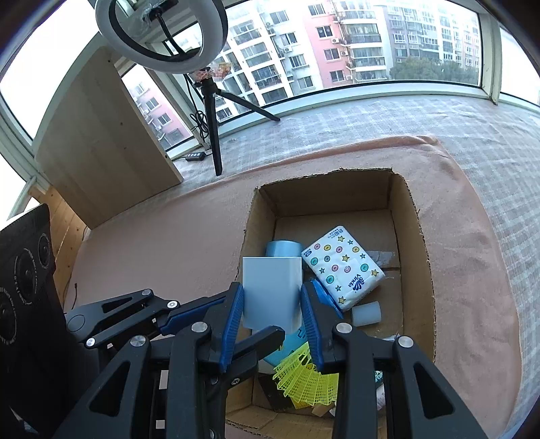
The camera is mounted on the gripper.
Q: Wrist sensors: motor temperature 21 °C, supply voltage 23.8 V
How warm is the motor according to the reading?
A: The motor temperature reads 21 °C.
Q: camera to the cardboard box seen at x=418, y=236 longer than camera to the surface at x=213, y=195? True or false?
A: False.
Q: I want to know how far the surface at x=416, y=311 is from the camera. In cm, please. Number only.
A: 14.3
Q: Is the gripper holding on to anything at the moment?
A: Yes, it has a plain white block between its blue-tipped fingers.
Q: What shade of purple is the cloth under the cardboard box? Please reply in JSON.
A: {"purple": false, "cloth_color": "dusty pink-beige"}
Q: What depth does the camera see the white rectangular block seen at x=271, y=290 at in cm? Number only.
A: 11.2
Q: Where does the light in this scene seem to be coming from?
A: Daylight through the windows
